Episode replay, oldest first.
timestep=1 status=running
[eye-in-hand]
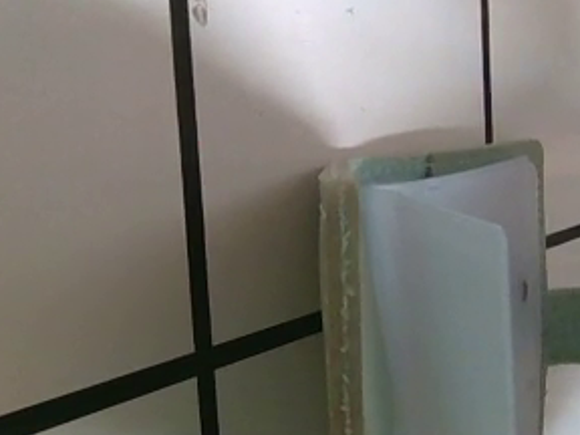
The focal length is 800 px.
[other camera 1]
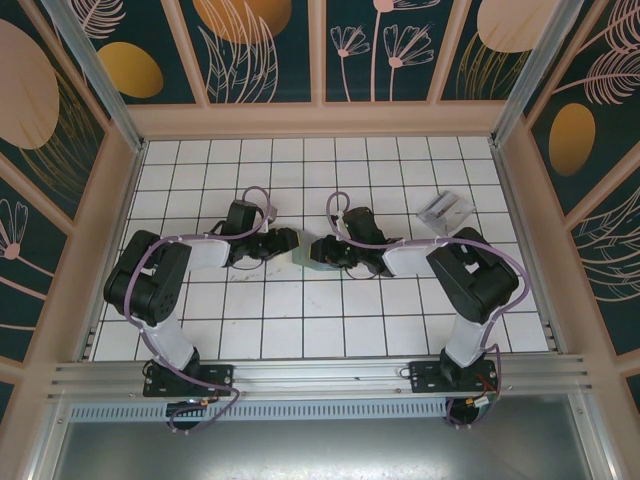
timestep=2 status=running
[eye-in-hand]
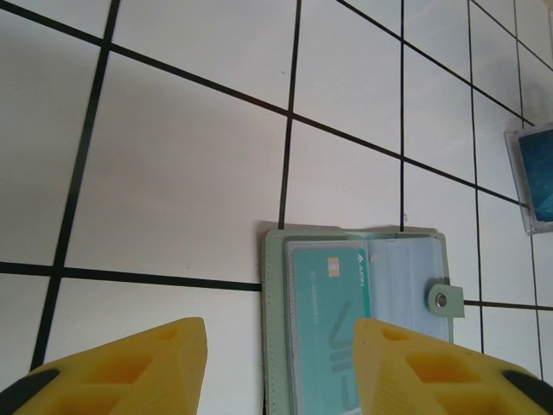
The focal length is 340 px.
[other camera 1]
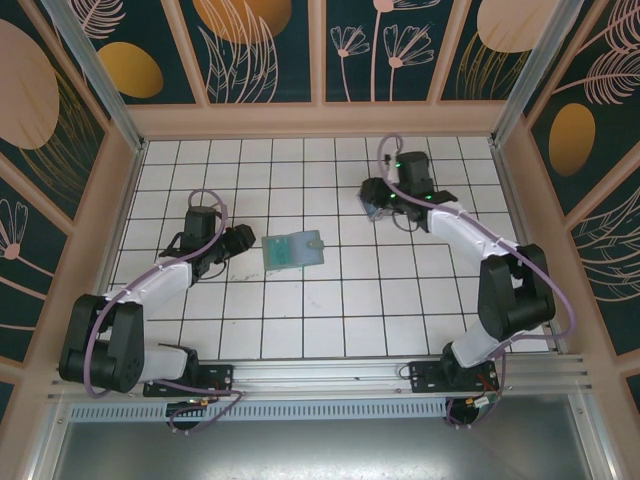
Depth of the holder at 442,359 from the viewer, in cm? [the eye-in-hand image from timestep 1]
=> 12.4
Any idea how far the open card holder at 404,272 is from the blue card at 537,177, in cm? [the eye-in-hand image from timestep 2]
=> 21.1
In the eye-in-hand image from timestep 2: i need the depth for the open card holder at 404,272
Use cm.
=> 23.0
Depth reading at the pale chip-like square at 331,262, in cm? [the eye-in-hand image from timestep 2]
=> 19.7
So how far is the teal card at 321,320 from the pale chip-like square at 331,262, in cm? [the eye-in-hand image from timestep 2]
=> 3.3
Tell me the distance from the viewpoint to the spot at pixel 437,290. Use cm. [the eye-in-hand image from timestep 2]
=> 23.9
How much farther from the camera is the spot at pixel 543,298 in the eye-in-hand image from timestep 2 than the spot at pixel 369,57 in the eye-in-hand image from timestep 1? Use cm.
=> 18.0
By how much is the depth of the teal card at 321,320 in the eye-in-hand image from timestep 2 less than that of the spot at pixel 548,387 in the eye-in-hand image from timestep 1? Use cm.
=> 4.7
